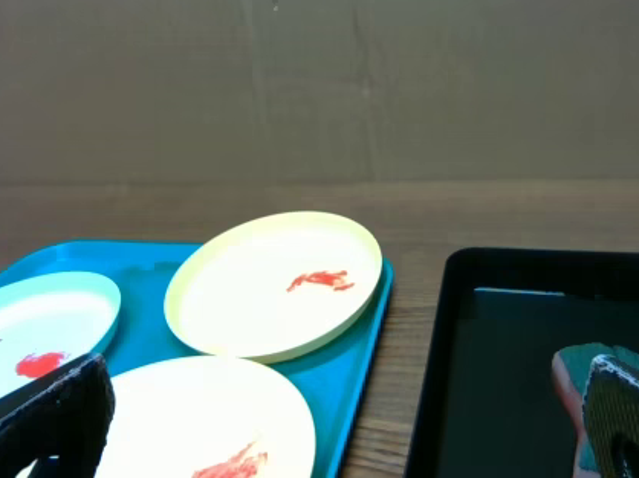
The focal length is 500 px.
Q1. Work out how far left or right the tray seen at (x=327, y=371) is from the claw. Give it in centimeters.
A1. 1.4 to the left

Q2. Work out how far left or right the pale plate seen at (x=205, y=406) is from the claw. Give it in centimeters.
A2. 9.4 to the left

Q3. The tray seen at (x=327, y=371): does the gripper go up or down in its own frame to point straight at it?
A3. down

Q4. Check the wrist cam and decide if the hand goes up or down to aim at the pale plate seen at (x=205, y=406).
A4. down

